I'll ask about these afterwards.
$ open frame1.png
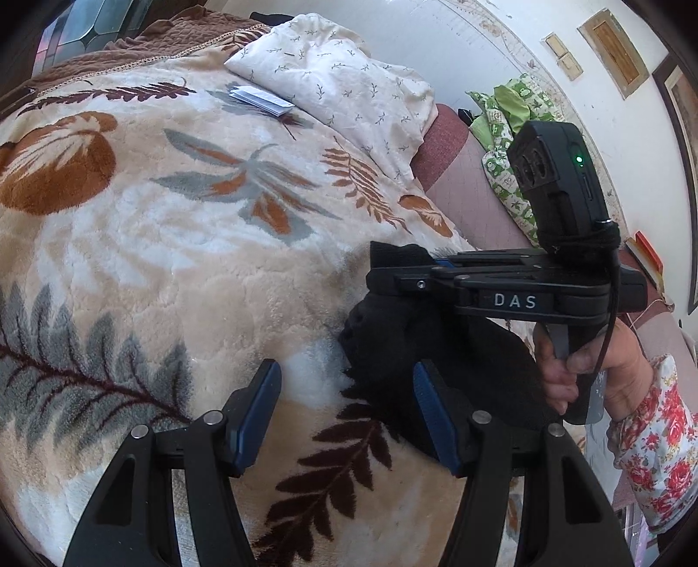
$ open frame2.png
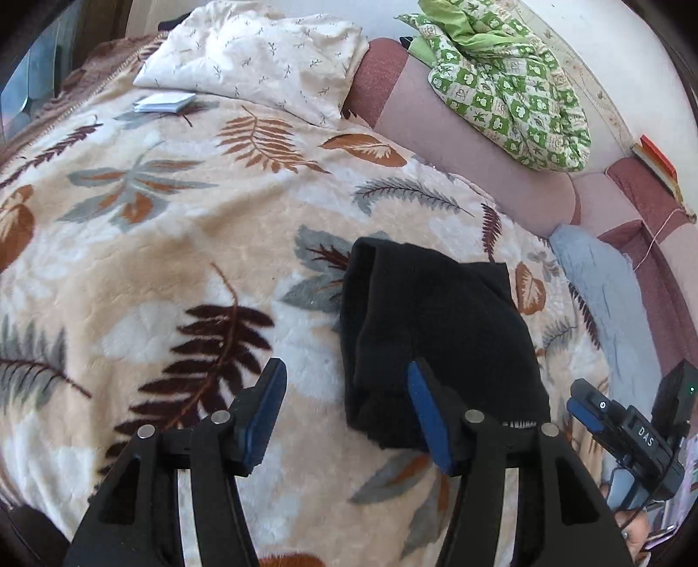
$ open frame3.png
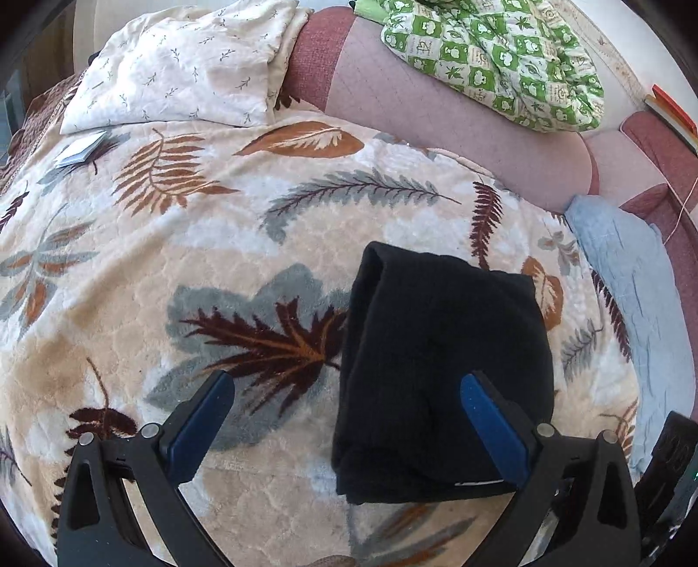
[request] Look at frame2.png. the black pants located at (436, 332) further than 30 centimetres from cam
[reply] no
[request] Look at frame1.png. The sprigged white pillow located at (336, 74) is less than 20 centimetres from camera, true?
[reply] no
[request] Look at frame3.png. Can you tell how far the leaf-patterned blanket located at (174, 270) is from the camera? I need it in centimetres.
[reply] 17.2 centimetres
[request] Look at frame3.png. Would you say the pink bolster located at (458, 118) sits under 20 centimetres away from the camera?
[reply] no
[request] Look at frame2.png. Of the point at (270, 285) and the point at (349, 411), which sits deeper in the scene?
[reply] the point at (270, 285)
